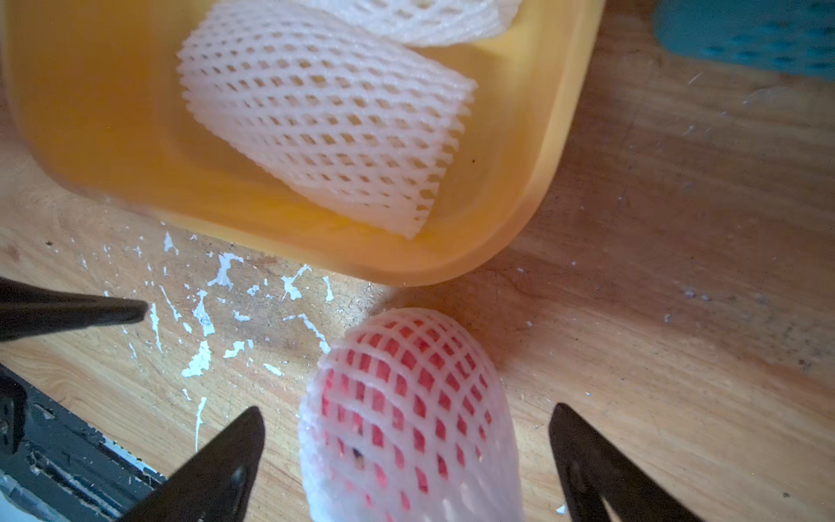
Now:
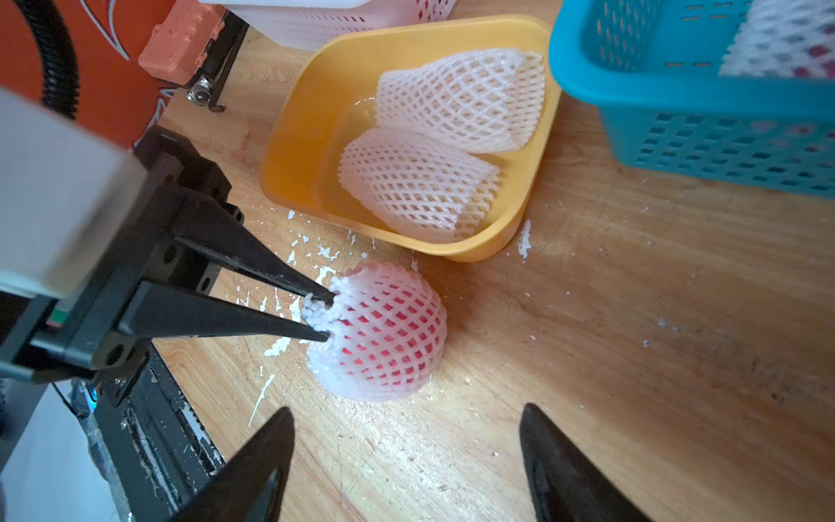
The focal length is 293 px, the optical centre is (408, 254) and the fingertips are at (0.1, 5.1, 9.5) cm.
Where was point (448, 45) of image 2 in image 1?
out of view
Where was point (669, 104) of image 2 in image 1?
out of view
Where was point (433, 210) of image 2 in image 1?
[376, 181]
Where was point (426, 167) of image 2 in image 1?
[348, 98]
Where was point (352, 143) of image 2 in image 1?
[192, 42]
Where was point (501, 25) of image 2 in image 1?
out of view
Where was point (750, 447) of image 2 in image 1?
[763, 413]
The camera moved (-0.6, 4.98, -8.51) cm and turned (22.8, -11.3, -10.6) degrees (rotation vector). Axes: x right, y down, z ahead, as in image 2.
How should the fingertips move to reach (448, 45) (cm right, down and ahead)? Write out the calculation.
Match in image 1: out of view, so can't triangulate
Depth ≈ 23.3 cm
Right of the camera ≈ 3.2 cm
Down from the camera ≈ -15.5 cm
Offset = (right, down, depth) - fingertips = (3.2, -15.5, 23.3) - (0.1, 5.1, 9.5) = (3.1, -20.6, 13.8) cm
Would closing now pinch that exact spot? no
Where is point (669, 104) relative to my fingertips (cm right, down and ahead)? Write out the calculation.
Match in image 1: out of view, so can't triangulate
Depth ≈ 10.8 cm
Right of the camera ≈ 9.7 cm
Down from the camera ≈ -5.2 cm
Offset = (right, down, depth) - fingertips = (9.7, -5.2, 10.8) - (0.1, 5.1, 9.5) = (9.6, -10.3, 1.3) cm
Would closing now pinch that exact spot? no
